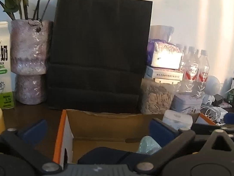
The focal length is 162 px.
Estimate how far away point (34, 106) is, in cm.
44.6
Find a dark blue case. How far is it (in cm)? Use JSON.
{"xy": [106, 155], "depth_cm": 23.7}
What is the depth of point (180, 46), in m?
0.51
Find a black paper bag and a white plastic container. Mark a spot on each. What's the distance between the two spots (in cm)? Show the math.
Black paper bag: pixel (99, 52), depth ≈ 42.2 cm
White plastic container: pixel (177, 119), depth ≈ 28.8 cm
Gap in the image plane ≈ 21.6 cm
Depth gap = 42.2 − 28.8 = 13.4 cm
Distance = √(gap in the image plane² + depth gap²) = √(21.6² + 13.4²) = 25.4 cm
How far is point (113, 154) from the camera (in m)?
0.24
